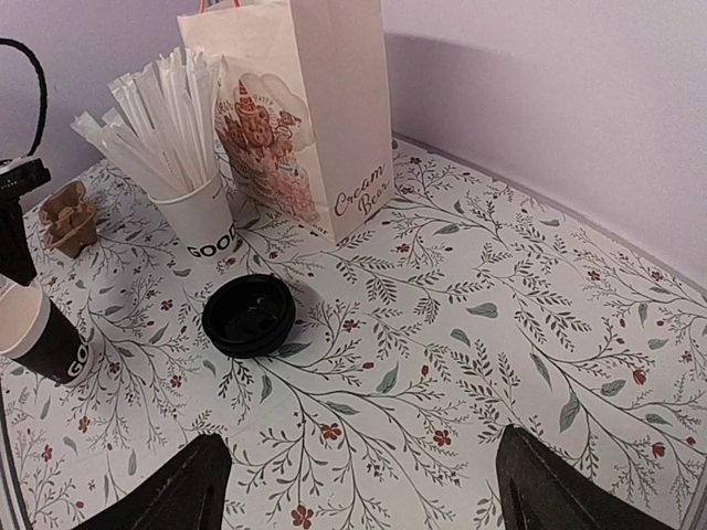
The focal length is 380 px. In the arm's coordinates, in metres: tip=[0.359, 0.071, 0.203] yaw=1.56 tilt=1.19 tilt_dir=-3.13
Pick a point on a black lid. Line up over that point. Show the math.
Black lid: at (249, 315)
Spot straight below the gripper: (381, 513)
Error right in the picture ≈ -0.122 m
Error up in the picture ≈ 0.187 m
Picture right, in the arm's axes = (cos(yaw), sin(yaw)) = (cos(1.56), sin(1.56)) = (0.011, 1.000)
Picture up, in the arm's axes = (-sin(yaw), cos(yaw)) = (-1.000, 0.011)
Move = error right · picture right + error up · picture up = -0.122 · (0.011, 1.000) + 0.187 · (-1.000, 0.011) = (-0.188, -0.120) m
Target = tip + move = (0.359, 0.071) + (-0.188, -0.120) = (0.171, -0.049) m
Distance to move = √((-0.188)² + (-0.120)²) = 0.223 m
Already lined up (within 0.02 m)? 0.223 ≥ 0.02, so no
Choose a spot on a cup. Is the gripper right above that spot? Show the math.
Cup: at (200, 218)
Spot straight below the gripper: (381, 513)
Error right in the picture ≈ -0.175 m
Error up in the picture ≈ 0.270 m
Picture right, in the arm's axes = (cos(yaw), sin(yaw)) = (cos(1.56), sin(1.56)) = (0.011, 1.000)
Picture up, in the arm's axes = (-sin(yaw), cos(yaw)) = (-1.000, 0.011)
Move = error right · picture right + error up · picture up = -0.175 · (0.011, 1.000) + 0.270 · (-1.000, 0.011) = (-0.272, -0.172) m
Target = tip + move = (0.359, 0.071) + (-0.272, -0.172) = (0.087, -0.101) m
Distance to move = √((-0.272)² + (-0.172)²) = 0.322 m
Lined up (within 0.02 m)? 0.322 ≥ 0.02, so no
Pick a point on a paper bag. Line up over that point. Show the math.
Paper bag: at (303, 104)
Spot straight below the gripper: (381, 513)
Error right in the picture ≈ -0.045 m
Error up in the picture ≈ 0.289 m
Picture right, in the arm's axes = (cos(yaw), sin(yaw)) = (cos(1.56), sin(1.56)) = (0.011, 1.000)
Picture up, in the arm's axes = (-sin(yaw), cos(yaw)) = (-1.000, 0.011)
Move = error right · picture right + error up · picture up = -0.045 · (0.011, 1.000) + 0.289 · (-1.000, 0.011) = (-0.289, -0.042) m
Target = tip + move = (0.359, 0.071) + (-0.289, -0.042) = (0.070, 0.029) m
Distance to move = √((-0.289)² + (-0.042)²) = 0.292 m
Already lined up (within 0.02 m)? 0.292 ≥ 0.02, so no
